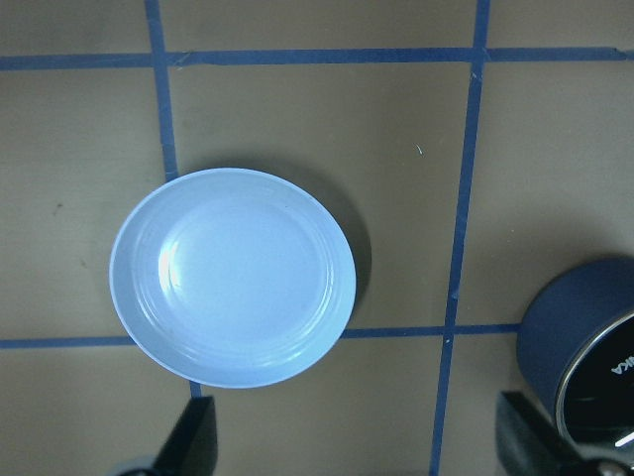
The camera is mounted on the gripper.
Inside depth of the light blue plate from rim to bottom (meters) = 0.02 m
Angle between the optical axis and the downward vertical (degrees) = 21 deg
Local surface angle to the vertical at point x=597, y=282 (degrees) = 2 deg
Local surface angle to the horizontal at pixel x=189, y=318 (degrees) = 2 deg
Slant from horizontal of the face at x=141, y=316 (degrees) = 43 deg
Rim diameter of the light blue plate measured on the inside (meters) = 0.19 m
